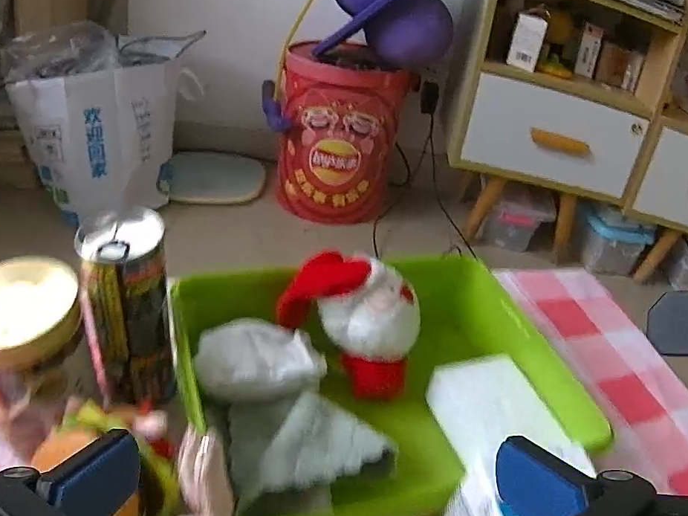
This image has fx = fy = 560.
If the red hat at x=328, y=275 gets picked up only if it is not farther from the camera than the red barrel, does the red hat get picked up?
A. no
B. yes

B.

Which has less clearance from the photo's bottom edge, the red barrel or the red hat?
A. the red hat
B. the red barrel

A.

To focus on the red barrel instead of the red hat, should a photographer set the lens farther or nearer?
A. farther
B. nearer

A.

